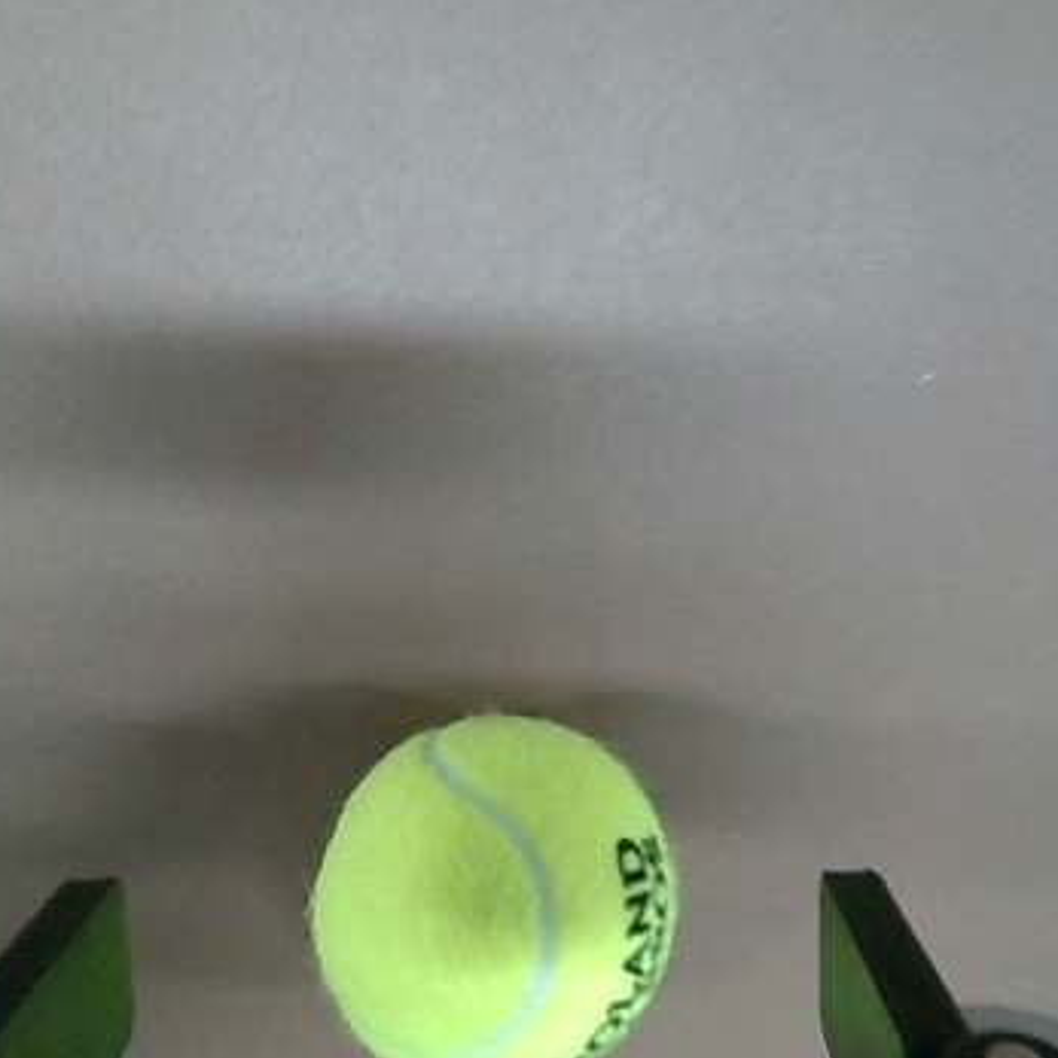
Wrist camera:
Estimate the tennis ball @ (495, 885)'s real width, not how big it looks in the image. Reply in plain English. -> About 6.8 cm across.
